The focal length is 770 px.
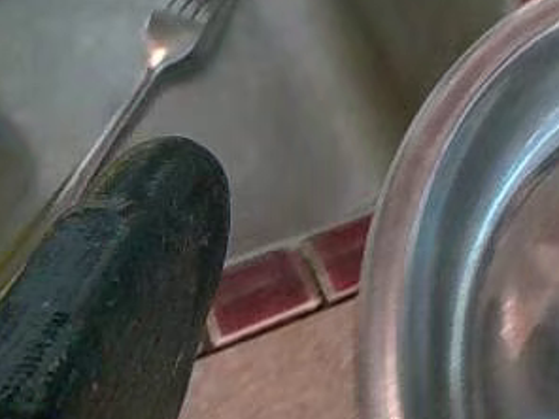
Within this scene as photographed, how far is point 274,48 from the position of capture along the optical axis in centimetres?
33.0

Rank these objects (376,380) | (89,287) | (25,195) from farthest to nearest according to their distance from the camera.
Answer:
(25,195) → (376,380) → (89,287)

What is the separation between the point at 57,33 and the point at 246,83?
0.273ft

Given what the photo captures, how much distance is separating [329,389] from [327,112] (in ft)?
0.661

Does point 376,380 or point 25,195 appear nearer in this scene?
point 376,380

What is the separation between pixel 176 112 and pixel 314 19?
6.9 centimetres

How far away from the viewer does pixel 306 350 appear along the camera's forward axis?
0.127m

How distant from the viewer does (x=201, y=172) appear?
0.096 meters

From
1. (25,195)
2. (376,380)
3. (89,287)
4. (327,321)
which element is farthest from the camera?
(25,195)

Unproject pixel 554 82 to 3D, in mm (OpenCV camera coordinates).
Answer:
(47, -22, 124)

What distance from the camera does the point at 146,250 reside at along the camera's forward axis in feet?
0.255

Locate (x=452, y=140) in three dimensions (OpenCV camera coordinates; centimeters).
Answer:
(2.7, -1.1, 11.7)

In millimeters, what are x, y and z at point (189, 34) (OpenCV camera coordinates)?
(-39, -76, 336)

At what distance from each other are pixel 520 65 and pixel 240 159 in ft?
0.665

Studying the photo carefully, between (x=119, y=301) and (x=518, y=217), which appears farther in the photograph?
(x=518, y=217)

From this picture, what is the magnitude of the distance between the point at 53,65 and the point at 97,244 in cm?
27.6

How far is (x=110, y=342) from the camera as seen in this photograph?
7.0 centimetres

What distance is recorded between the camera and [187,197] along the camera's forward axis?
9.1cm

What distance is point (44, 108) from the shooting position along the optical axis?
1.072ft

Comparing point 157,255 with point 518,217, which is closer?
point 157,255

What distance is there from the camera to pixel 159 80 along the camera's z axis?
0.329m

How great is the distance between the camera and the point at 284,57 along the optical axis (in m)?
0.327

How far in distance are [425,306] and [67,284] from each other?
59 millimetres
